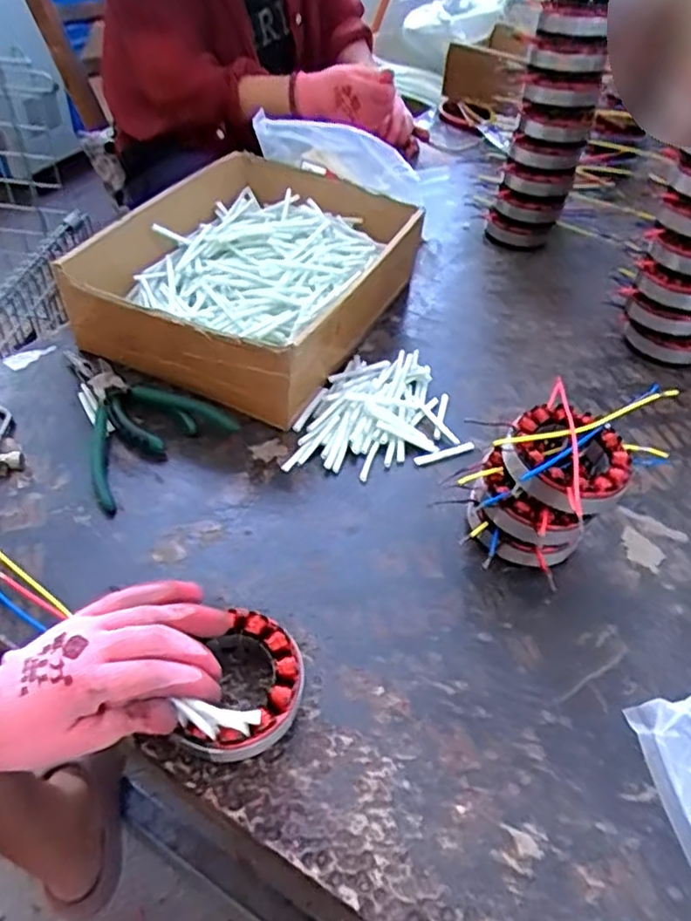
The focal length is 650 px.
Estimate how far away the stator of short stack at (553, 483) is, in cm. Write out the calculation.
Edge pixels: (512, 425), (627, 488)
Actual size ≈ 9.2 cm
Apparent size = sqrt((627 - 512)^2 + (488 - 425)^2) = 131 px
Depth = focal length * actual size / apparent size = 650 * 9.2 / 131 = 45.6 cm
